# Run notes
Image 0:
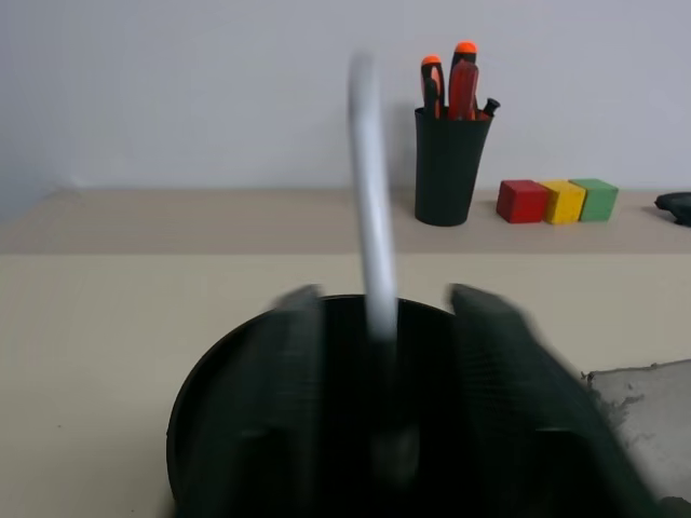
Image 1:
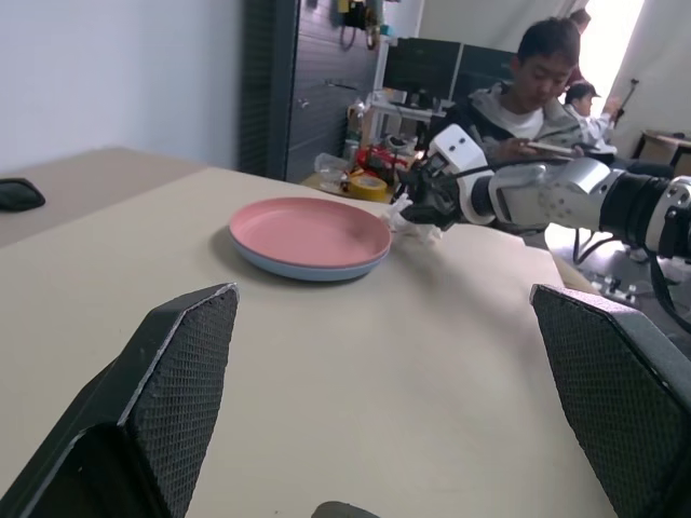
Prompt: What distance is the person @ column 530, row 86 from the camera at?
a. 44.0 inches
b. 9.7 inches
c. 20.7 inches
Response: a. 44.0 inches

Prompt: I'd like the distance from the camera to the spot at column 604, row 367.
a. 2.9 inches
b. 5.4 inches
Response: a. 2.9 inches

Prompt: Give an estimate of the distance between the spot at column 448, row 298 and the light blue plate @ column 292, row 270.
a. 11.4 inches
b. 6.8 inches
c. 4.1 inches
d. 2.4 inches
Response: b. 6.8 inches

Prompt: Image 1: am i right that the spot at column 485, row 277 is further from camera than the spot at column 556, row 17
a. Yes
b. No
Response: b. No

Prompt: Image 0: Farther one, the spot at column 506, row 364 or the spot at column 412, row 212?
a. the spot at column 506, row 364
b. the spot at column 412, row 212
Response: b. the spot at column 412, row 212

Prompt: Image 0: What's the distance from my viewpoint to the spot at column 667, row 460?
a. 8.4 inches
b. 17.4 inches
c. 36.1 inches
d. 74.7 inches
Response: a. 8.4 inches

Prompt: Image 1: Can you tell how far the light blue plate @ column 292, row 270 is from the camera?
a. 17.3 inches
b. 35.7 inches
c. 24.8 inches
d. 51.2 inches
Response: a. 17.3 inches

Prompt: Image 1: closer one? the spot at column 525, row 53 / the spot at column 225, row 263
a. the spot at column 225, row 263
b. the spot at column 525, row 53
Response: a. the spot at column 225, row 263

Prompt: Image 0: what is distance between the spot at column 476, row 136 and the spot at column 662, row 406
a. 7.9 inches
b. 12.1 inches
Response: b. 12.1 inches

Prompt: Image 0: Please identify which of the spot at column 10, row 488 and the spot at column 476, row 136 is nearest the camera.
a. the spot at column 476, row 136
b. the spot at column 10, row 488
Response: b. the spot at column 10, row 488

